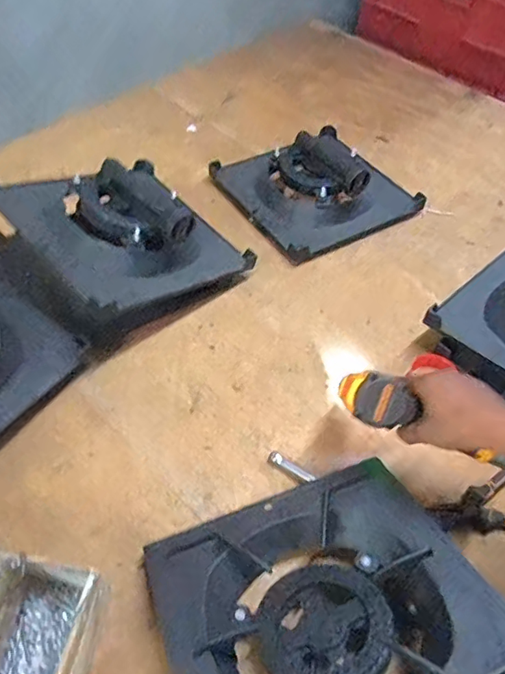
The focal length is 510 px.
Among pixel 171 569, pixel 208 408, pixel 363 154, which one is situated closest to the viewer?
pixel 171 569

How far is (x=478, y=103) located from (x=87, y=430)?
1.156 m

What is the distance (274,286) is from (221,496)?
1.244ft

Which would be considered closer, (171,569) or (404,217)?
(171,569)

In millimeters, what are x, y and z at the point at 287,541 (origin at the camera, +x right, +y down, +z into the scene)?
(40, 227, 540)

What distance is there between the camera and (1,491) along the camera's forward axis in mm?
610

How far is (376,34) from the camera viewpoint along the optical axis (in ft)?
5.020

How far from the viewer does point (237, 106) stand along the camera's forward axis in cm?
120.5

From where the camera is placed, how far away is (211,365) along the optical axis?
74.5 cm

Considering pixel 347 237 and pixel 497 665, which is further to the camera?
pixel 347 237

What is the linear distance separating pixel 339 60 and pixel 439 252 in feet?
2.301

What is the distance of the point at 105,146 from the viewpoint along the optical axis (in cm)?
108.0

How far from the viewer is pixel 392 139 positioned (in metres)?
1.170

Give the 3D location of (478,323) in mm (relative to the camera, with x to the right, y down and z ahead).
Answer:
(323, -17, 736)

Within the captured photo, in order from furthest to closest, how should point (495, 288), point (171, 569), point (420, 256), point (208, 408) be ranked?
point (420, 256), point (495, 288), point (208, 408), point (171, 569)

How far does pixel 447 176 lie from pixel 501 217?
5.95 inches

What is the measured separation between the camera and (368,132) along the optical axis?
1.186 metres

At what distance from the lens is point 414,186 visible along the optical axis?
1060 mm

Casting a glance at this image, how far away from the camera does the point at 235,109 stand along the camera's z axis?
3.936 feet

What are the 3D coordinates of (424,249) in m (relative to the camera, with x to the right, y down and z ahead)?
(0.307, -0.150, 0.934)

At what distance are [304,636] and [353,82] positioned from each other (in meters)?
1.213

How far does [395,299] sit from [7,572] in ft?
2.239
